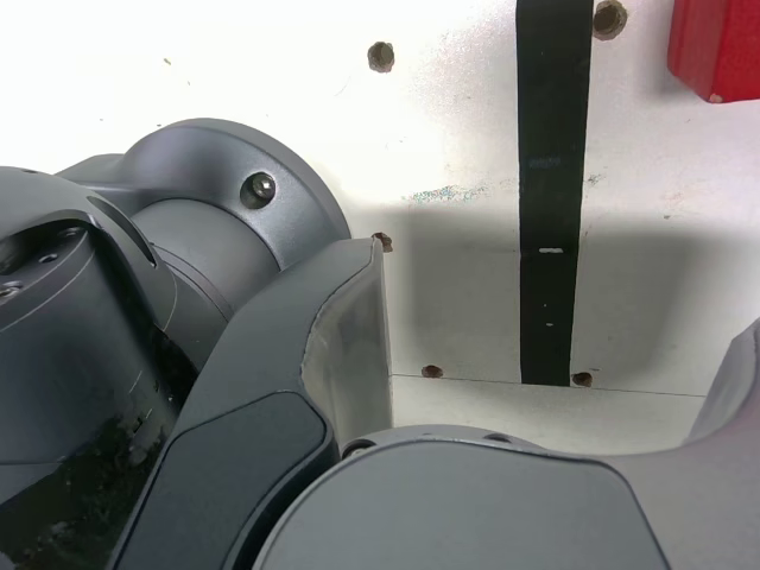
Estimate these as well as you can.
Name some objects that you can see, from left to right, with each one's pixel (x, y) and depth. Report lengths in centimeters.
1. black tape strip: [553, 37], 12.9 cm
2. red block: [714, 48], 9.4 cm

